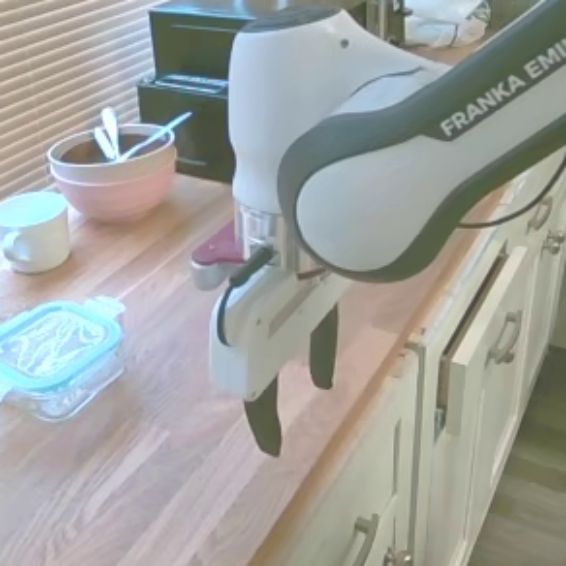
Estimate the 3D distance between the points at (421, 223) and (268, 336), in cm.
18.3
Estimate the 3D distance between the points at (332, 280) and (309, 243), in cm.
20.3
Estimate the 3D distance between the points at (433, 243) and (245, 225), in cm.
18.0
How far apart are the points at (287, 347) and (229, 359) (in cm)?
6.0
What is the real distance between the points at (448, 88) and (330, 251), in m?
0.108
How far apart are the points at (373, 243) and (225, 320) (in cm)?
14.8
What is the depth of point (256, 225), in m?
0.544
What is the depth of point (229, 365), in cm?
53.5
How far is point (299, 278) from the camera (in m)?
0.567
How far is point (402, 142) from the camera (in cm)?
38.9
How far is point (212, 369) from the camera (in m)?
0.545
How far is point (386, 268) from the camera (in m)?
0.415
